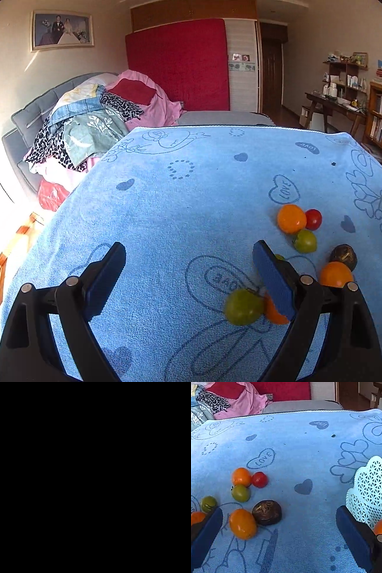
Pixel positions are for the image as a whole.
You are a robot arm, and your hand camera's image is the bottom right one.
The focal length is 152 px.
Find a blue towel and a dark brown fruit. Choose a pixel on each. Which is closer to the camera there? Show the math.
Blue towel: pixel (304, 443), depth ≈ 36.7 cm
Dark brown fruit: pixel (267, 512), depth ≈ 19.6 cm
Comparison: 19.6 < 36.7
Answer: dark brown fruit
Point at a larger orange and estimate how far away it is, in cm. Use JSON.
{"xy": [243, 523], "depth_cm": 17.7}
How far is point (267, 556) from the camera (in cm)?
16.4
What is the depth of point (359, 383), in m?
4.098
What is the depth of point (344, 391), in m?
4.334
